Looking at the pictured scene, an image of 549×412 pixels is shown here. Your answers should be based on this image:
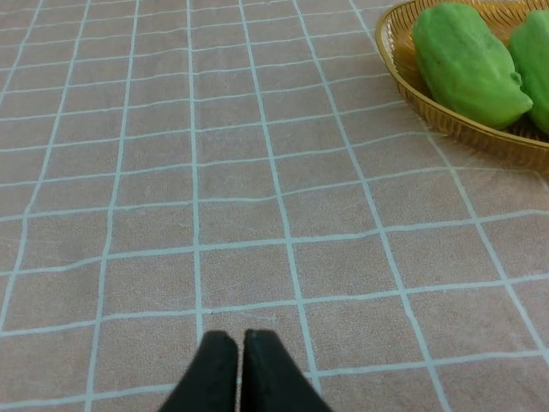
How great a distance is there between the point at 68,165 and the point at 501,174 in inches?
10.20

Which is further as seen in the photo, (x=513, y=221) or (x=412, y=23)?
(x=412, y=23)

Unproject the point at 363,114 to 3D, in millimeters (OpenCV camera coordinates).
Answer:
(59, -61, 410)

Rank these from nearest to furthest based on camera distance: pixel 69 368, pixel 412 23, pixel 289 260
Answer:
pixel 69 368 < pixel 289 260 < pixel 412 23

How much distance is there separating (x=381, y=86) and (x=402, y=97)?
0.044 metres

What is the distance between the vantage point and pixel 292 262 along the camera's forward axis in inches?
12.08

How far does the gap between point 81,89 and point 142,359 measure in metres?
0.254

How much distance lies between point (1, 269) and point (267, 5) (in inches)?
14.03

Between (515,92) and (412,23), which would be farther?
(412,23)

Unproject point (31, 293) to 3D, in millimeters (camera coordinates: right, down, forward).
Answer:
(-122, 44, 294)

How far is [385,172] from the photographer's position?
0.362 m

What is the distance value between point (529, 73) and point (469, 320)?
0.563ft

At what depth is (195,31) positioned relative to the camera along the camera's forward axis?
0.516m

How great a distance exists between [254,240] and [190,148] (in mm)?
95

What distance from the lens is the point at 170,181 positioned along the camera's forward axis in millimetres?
358

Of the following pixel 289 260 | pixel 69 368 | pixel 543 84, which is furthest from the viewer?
pixel 543 84

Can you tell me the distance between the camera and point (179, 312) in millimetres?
283

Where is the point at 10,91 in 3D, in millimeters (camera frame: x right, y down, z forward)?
(-199, -86, 445)

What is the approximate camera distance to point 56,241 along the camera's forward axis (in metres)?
0.321

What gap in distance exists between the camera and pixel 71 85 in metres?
0.451

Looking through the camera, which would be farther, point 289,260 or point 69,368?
point 289,260

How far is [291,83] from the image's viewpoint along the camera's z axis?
44.5 cm

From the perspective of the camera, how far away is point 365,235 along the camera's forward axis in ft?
1.055
